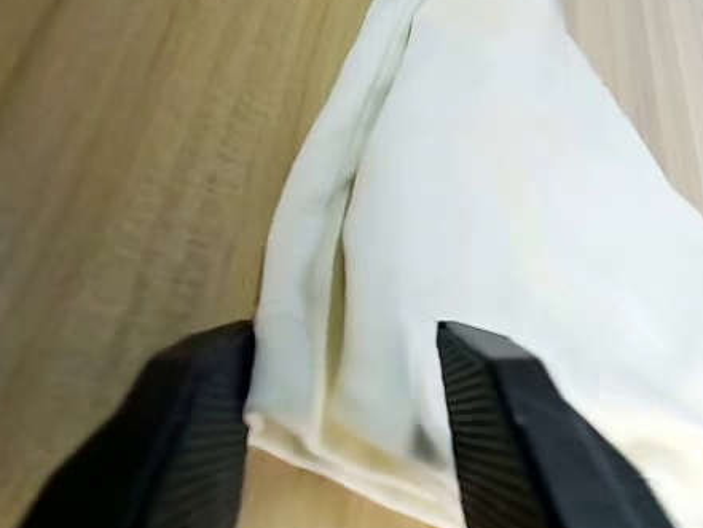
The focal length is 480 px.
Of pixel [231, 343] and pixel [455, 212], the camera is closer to pixel [231, 343].
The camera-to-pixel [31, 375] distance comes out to 9 cm.
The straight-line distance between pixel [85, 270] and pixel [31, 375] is 2 cm.
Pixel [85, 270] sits 10 cm from the camera.
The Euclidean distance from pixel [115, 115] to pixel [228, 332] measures 7 cm.
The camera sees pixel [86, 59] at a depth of 11 cm.
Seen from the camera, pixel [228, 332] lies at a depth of 8 cm.
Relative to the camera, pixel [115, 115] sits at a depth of 11 cm.
